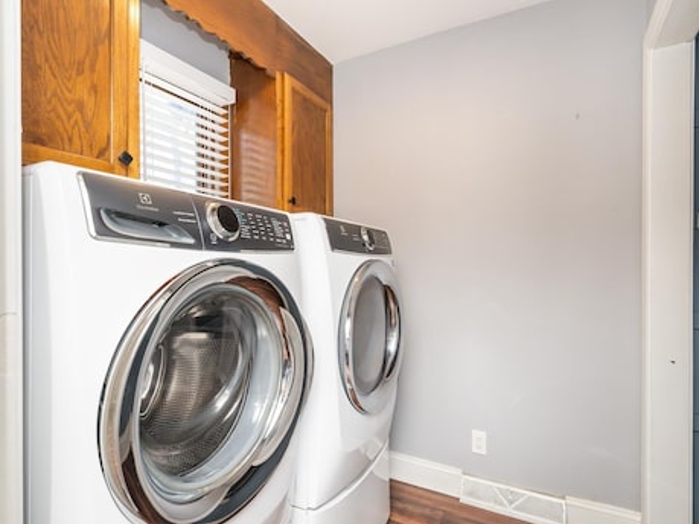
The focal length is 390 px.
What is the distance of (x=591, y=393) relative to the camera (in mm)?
1704

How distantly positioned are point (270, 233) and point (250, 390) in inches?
16.6

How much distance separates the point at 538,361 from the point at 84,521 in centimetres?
176

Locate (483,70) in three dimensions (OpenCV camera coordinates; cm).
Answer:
(65, -93, 196)

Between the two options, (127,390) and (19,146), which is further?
(127,390)

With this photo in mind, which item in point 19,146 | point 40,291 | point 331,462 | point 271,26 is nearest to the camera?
point 19,146

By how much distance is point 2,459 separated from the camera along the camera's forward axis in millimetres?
496

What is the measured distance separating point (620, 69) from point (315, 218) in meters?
1.48

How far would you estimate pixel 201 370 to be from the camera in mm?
939

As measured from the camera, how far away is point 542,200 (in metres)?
1.81

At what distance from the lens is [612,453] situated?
166cm

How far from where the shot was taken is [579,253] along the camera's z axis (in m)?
1.75

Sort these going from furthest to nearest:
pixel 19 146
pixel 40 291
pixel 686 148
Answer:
pixel 686 148
pixel 40 291
pixel 19 146

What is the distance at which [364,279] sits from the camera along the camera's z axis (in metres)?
1.40

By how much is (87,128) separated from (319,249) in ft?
2.46

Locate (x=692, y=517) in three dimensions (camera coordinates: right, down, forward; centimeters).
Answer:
(130, 97, 149)

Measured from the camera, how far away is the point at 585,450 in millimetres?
1705

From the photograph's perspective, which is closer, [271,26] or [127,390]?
[127,390]

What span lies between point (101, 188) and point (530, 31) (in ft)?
6.47

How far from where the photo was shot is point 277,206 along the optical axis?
1907mm

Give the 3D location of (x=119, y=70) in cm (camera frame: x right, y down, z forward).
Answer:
(-71, -58, 119)

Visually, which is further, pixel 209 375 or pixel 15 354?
pixel 209 375

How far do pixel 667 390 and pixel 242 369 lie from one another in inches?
61.3
